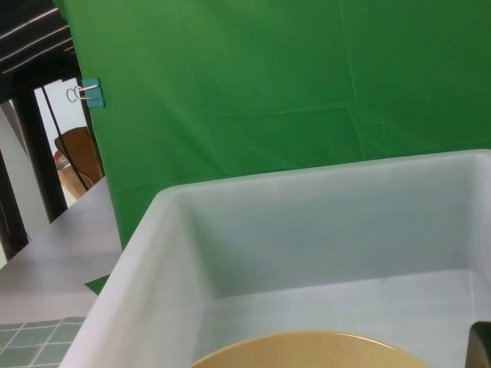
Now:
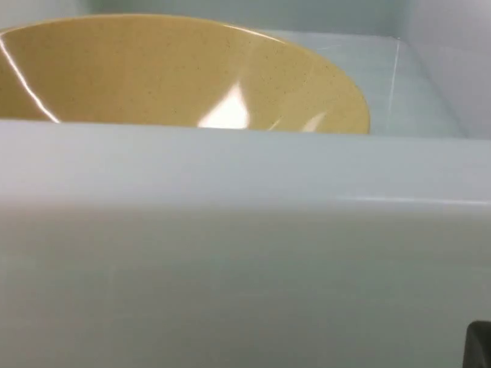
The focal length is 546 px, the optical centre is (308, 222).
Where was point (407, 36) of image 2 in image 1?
[476, 266]
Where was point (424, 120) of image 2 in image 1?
out of view
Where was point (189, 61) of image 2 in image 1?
[308, 367]
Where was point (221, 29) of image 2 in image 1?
[329, 336]
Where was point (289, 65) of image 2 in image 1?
[390, 364]
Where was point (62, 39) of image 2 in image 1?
out of view
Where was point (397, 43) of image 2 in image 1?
[468, 272]
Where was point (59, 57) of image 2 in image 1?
out of view
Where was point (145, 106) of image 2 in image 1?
out of view
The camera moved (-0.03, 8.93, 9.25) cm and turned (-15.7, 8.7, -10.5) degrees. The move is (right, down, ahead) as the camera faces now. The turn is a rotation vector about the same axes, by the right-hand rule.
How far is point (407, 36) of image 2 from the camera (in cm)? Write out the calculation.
Same point in image 1: (476, 266)
Lens distortion: small
With the camera's turn undone = (476, 266) rotated by (15.7, -8.7, 10.5) degrees = (393, 139)
Disparity in y = 139 - 36 = 103 px
Pixels from centre = 139 - 222 = -83 px
Depth = (focal length * move down - pixels from centre * move ahead) / disparity = (546 * 8.93 - (-83) * 9.25) / 103 = (4875.78 - (-767.75)) / 103 = 5643.53 / 103 = 54.8 cm
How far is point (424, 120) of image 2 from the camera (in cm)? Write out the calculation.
Same point in image 1: out of view, so can't triangulate
Depth: about 44.3 cm
